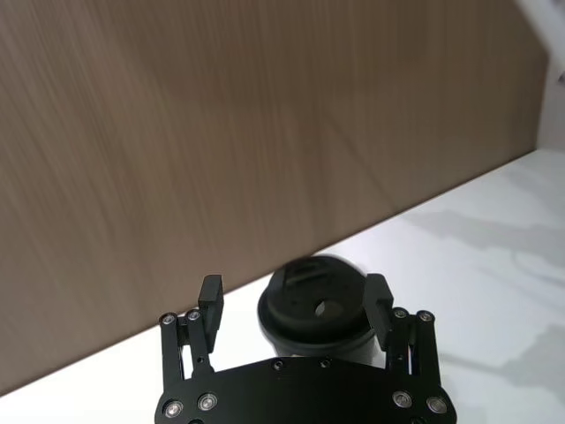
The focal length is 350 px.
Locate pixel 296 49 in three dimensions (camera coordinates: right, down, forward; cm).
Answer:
(1.3, -16.3, 34.0)

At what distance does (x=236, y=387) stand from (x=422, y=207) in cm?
49.6

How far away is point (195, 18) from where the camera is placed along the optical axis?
0.290 metres

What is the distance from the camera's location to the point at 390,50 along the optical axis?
1.292ft

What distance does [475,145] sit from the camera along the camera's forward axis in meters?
0.539

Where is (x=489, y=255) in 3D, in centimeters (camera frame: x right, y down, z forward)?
(24.6, 4.7, 41.2)

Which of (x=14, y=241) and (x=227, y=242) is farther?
(x=227, y=242)

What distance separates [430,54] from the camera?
426 millimetres

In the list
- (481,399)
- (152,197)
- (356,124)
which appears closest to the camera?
(481,399)

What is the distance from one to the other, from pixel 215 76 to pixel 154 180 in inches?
4.38

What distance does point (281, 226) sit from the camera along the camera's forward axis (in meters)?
0.420

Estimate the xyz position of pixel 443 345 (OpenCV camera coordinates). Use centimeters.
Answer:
(14.7, 11.8, 31.6)

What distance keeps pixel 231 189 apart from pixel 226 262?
93 millimetres

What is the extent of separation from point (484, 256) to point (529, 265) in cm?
4.5

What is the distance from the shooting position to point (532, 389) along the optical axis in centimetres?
26.6

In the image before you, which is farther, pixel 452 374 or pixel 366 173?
pixel 366 173

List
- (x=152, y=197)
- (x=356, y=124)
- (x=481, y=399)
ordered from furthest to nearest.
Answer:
(x=356, y=124) → (x=152, y=197) → (x=481, y=399)

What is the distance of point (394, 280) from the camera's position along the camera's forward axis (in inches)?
15.91

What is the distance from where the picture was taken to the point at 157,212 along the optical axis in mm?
341

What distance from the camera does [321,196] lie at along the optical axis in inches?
16.86

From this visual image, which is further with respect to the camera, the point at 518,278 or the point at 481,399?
the point at 518,278

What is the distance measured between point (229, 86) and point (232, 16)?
58 mm

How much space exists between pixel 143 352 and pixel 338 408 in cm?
34.3
